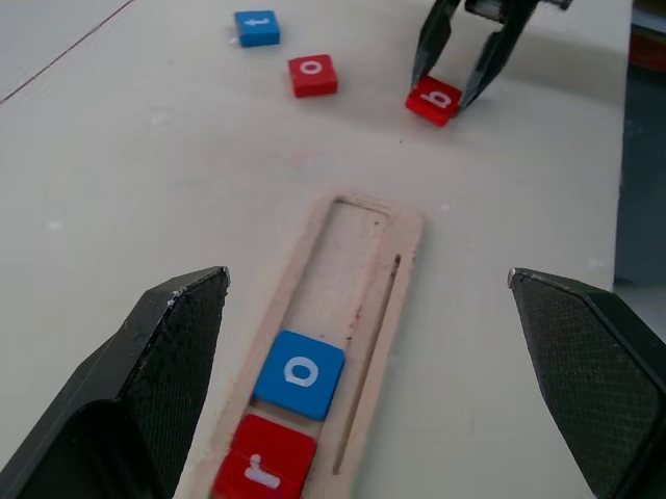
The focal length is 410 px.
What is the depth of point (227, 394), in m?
0.176
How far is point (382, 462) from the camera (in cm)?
16.5
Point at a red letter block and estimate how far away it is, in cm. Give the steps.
Pixel: (313, 73)
Edge pixels: (292, 79), (334, 72)
Apparent span = √((334 - 292)² + (79 - 72)²) = 43 px
Actual span ≈ 2.9 cm
Depth = focal length · actual span / apparent span = 410 · 2.9 / 43 = 27.7 cm
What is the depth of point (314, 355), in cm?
17.7
